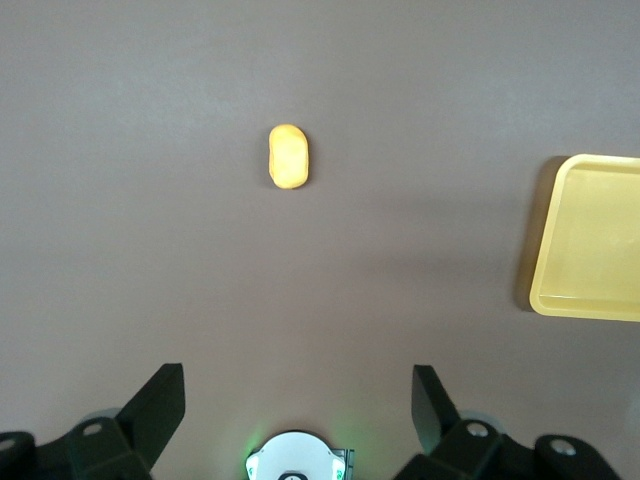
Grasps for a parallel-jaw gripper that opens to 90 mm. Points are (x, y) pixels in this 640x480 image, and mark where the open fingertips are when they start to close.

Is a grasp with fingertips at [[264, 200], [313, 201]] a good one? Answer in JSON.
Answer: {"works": false, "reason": "misses"}

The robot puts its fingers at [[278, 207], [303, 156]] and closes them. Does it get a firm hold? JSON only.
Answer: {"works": false, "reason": "finger_hits_object"}

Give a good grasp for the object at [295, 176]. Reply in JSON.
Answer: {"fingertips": [[264, 155], [314, 157]]}

